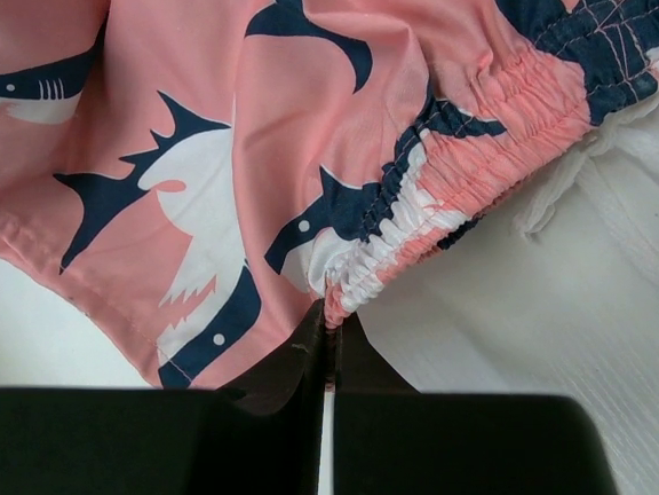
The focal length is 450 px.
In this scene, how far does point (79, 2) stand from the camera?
0.605ft

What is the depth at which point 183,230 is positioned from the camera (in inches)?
7.37

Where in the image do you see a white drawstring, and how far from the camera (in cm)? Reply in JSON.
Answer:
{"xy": [619, 217], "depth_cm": 14.2}

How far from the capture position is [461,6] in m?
0.122

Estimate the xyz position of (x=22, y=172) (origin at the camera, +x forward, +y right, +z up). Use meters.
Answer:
(0.192, -0.130, 0.032)

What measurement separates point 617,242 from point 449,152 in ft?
0.241

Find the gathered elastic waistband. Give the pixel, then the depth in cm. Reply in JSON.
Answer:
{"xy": [434, 177], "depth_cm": 11.9}

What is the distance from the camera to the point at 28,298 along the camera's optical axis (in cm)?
29.4

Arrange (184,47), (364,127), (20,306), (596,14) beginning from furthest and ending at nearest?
(20,306)
(184,47)
(364,127)
(596,14)

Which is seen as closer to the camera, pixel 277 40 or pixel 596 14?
pixel 596 14

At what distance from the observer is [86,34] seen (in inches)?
7.45

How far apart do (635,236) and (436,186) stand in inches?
3.03

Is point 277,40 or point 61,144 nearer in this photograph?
point 277,40

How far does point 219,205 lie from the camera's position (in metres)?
0.181

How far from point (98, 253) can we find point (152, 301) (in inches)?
1.32

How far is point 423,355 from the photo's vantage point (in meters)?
0.183

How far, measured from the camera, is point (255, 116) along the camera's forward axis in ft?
0.523

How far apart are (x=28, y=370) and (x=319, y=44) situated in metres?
0.303

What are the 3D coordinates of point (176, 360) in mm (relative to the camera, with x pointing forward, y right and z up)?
(176, -60, -44)
